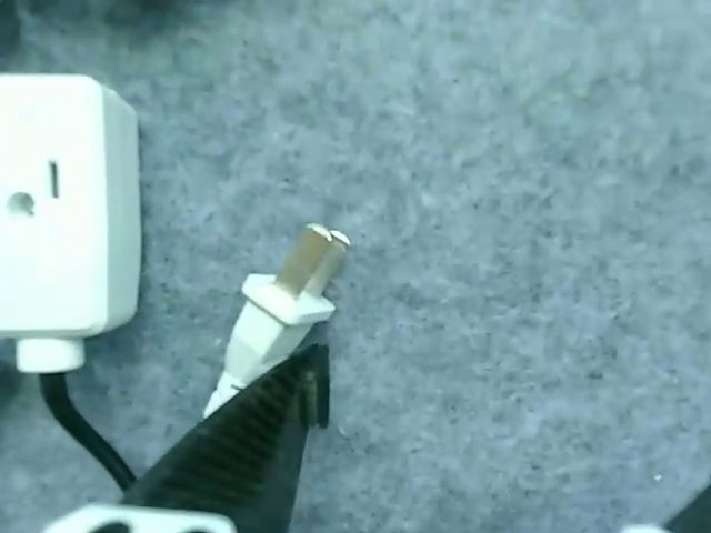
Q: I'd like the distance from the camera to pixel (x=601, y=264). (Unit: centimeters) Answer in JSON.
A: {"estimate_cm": 12.4}
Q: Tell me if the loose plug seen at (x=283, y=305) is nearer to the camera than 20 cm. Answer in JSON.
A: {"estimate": true}
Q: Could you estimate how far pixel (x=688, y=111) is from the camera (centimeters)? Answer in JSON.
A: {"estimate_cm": 12.0}
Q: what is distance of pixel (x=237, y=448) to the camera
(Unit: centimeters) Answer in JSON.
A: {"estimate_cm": 8.9}
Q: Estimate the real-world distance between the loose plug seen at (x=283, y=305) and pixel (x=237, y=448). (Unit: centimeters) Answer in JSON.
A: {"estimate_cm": 3.0}
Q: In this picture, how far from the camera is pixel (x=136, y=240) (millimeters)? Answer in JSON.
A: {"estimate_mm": 109}
